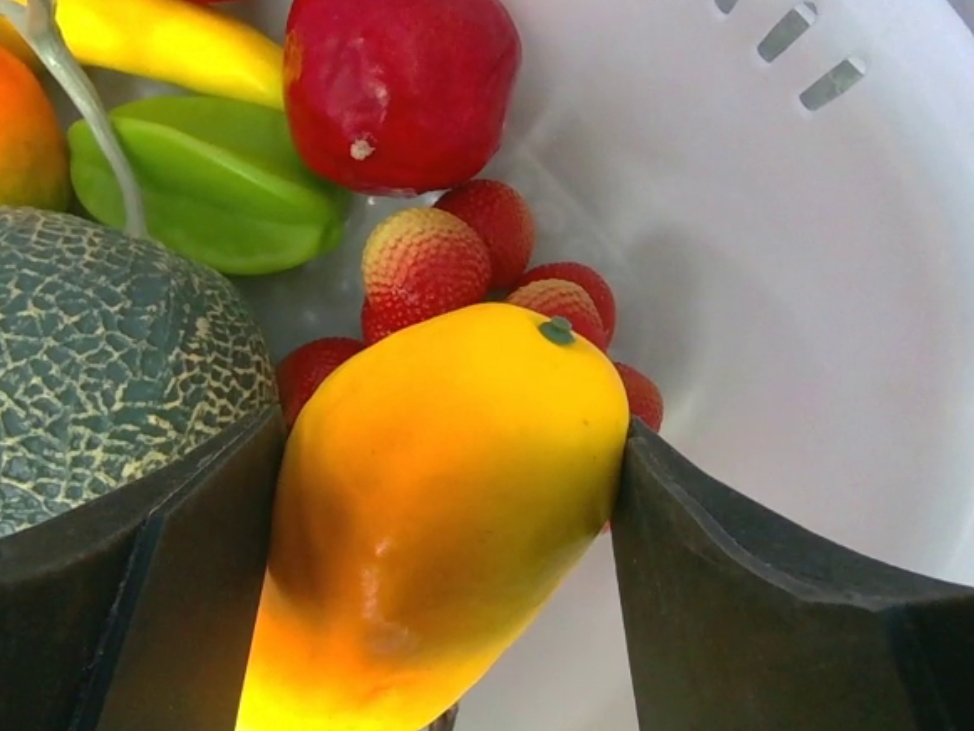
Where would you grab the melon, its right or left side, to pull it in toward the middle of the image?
right
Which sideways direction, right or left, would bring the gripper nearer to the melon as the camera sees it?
left
